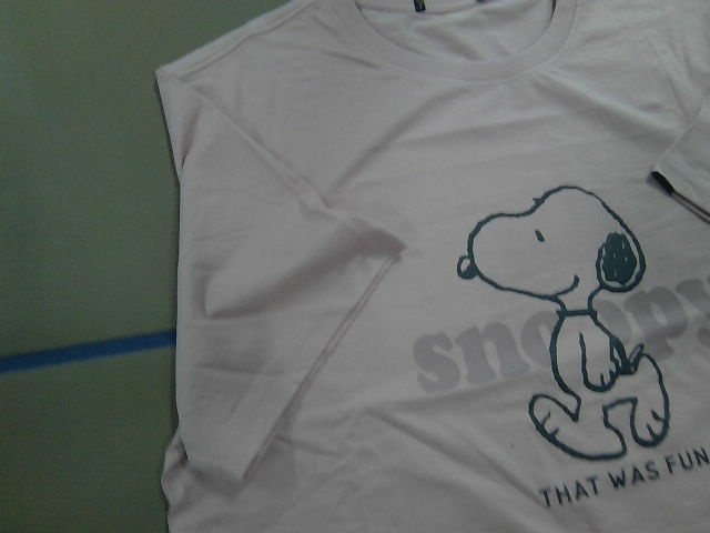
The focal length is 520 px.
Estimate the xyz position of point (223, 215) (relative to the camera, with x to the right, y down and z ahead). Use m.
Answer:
(-0.083, -0.034, 0.324)

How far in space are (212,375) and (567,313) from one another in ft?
0.707

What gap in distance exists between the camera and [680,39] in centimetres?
38.6

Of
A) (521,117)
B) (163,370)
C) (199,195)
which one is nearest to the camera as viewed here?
(163,370)

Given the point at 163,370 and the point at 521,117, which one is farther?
the point at 521,117

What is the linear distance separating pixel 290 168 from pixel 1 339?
0.197 meters

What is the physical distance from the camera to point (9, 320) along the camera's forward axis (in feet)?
0.984

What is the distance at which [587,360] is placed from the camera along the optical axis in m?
0.310

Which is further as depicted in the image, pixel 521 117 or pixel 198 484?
pixel 521 117

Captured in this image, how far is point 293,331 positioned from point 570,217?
0.633 feet

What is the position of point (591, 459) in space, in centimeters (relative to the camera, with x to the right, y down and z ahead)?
(13.6, 10.9, 29.6)

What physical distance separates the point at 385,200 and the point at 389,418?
136 mm

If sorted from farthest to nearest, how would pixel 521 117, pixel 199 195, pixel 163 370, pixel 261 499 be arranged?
pixel 521 117 → pixel 199 195 → pixel 163 370 → pixel 261 499

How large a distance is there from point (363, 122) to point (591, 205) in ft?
0.527

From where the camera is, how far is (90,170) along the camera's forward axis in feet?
1.076

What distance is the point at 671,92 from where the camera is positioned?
0.373 m

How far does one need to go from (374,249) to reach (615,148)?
185 millimetres

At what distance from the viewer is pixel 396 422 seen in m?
0.293

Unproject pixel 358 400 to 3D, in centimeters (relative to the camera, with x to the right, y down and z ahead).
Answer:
(0.2, 7.5, 29.6)

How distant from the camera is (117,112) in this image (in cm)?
34.1

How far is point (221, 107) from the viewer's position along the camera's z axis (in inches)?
13.55

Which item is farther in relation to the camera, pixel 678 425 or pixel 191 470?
pixel 678 425

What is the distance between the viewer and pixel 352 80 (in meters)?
0.358
